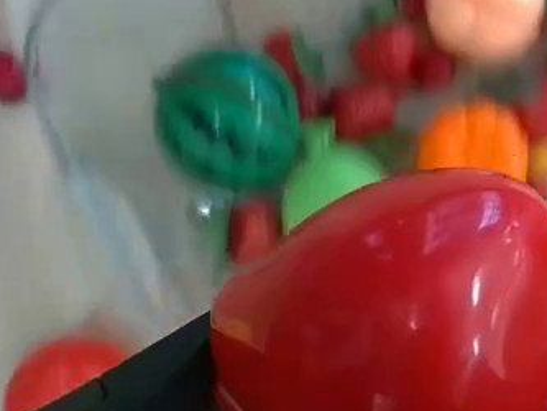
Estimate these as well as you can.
Nudging the red toy fruit at pixel (68, 362) so it sits further from the image's vertical centre line means moving it which way, right or left?
left
Of the toy watermelon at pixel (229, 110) or the red toy fruit at pixel (68, 362), which would a right-moving sweep hit last?
the toy watermelon
If each object's y is its pixel distance from the top edge of the image, which is nearer zero, the red toy fruit at pixel (68, 362) or the toy watermelon?
the toy watermelon
Turn the image a quarter turn anticlockwise: which of the red toy fruit at pixel (68, 362) or the toy watermelon is then nearer the left-hand edge?
the toy watermelon
